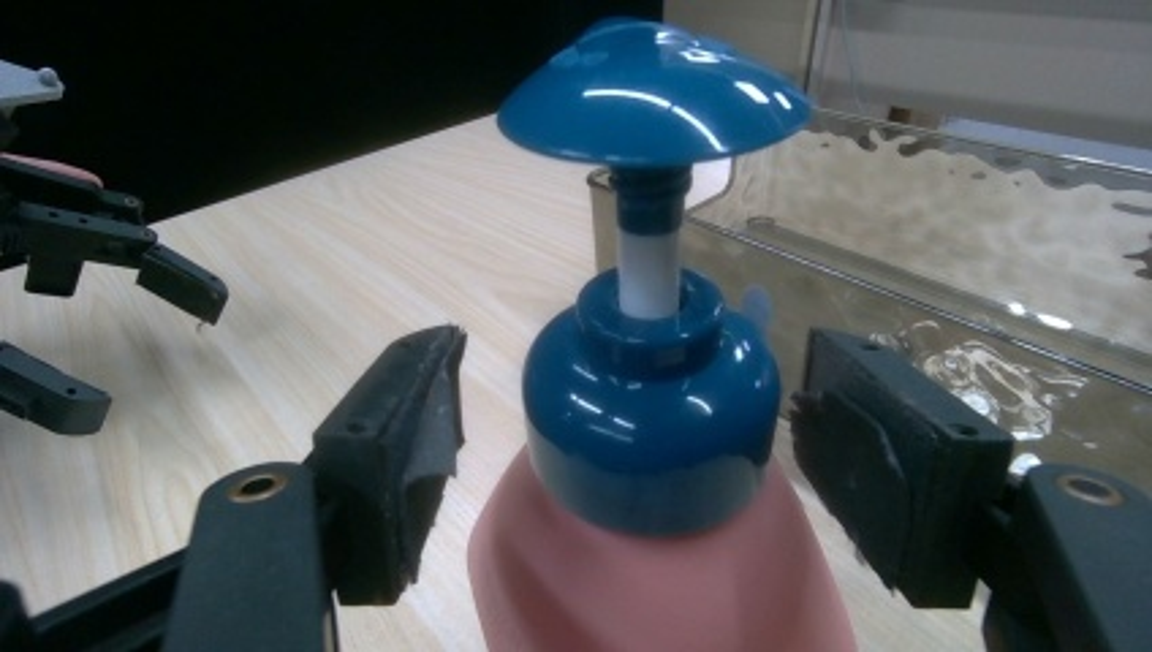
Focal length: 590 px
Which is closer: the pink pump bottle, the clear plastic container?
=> pink pump bottle
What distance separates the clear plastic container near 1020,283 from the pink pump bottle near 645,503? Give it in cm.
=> 31.1
